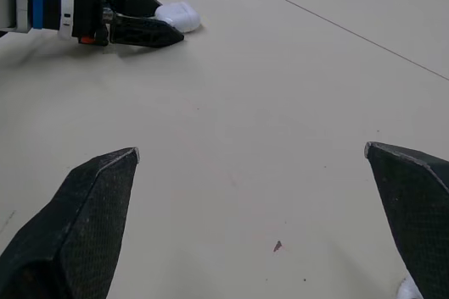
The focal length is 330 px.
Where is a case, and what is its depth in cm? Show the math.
Position in the image: (178, 16)
Edges: (161, 5), (200, 26)
Span in the image = √((200 - 161)² + (26 - 5)²) = 44 px
Real span ≈ 4.8 cm
Distance = focal length · real span / span in the image = 330 · 4.8 / 44 = 36.0 cm
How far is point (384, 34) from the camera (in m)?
0.36
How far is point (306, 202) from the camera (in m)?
0.20
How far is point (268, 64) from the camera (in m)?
0.32
